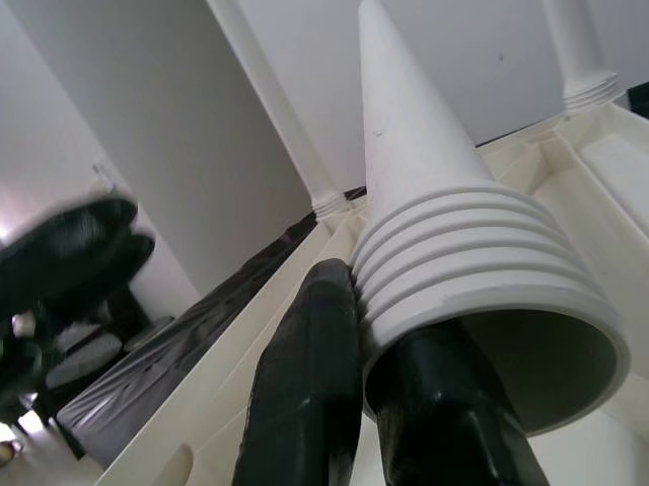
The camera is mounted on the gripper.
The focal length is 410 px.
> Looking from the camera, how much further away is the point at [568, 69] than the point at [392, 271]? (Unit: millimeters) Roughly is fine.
About 349 mm
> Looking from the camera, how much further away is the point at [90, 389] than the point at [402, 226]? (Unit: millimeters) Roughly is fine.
About 594 mm
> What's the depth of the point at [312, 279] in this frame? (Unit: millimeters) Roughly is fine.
About 73 mm
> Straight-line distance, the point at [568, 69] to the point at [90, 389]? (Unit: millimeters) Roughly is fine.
About 800 mm
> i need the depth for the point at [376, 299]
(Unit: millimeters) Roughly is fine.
About 68 mm
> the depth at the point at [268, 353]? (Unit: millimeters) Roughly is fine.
About 63 mm
